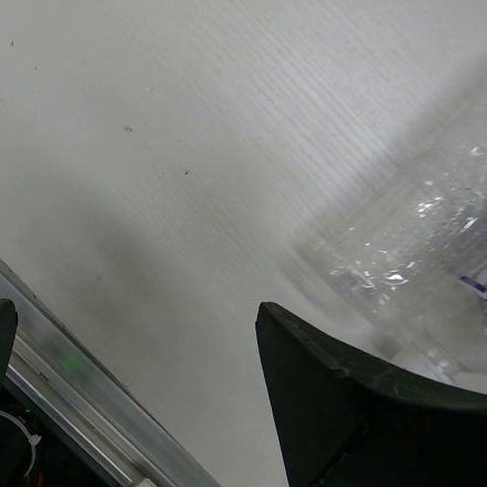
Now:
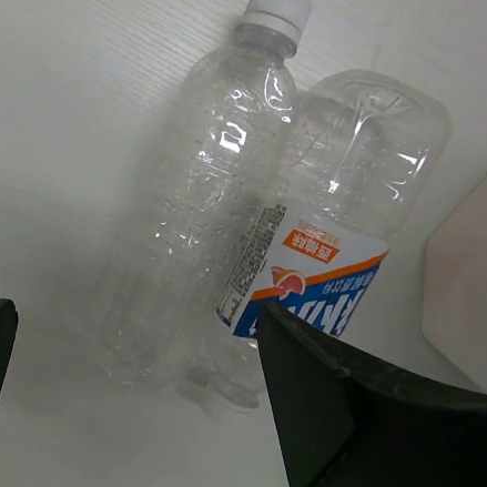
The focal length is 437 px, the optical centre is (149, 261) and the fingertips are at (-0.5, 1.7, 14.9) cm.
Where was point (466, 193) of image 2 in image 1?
out of view
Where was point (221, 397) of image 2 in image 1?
[425, 359]
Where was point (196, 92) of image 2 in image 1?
out of view
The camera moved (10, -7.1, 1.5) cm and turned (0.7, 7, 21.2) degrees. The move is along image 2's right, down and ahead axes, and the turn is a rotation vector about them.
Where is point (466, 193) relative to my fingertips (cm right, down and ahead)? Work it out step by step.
In image 1: out of view, so can't triangulate
Estimated depth ≈ 26.5 cm
Right of the camera ≈ 19.5 cm
Down from the camera ≈ -4.2 cm
Offset = (right, down, depth) - fingertips = (19.5, -4.2, 26.5) - (-0.5, 1.7, 14.9) = (20.0, -5.9, 11.6) cm
Between the fingers? no
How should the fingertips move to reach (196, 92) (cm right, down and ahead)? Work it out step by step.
In image 1: out of view, so can't triangulate
Estimated depth ≈ 22.3 cm
Right of the camera = (x - centre x) · depth / focal length = (196 - 149) · 22.3 / 437 = 2.4 cm
Down from the camera = (y - centre y) · depth / focal length = (92 - 261) · 22.3 / 437 = -8.6 cm
Offset = (right, down, depth) - fingertips = (2.4, -8.6, 22.3) - (-0.5, 1.7, 14.9) = (2.9, -10.3, 7.4) cm
Between the fingers? no
